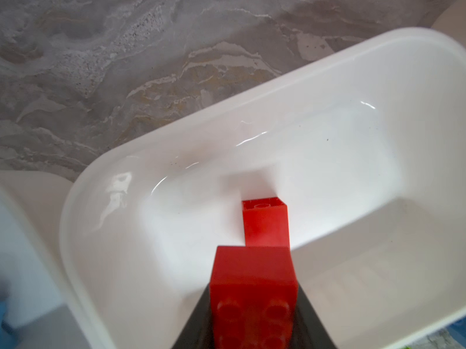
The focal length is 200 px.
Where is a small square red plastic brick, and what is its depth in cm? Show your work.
Pixel: (254, 284)
Endpoints: (210, 297), (296, 297)
Span in pixels = 296 - 210 = 86 px
True span ≈ 3.1 cm
Depth = focal length * true span / span in pixels = 200 * 3.1 / 86 = 7.2 cm
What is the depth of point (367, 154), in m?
0.17
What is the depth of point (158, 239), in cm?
15.7
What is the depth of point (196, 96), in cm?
15.6
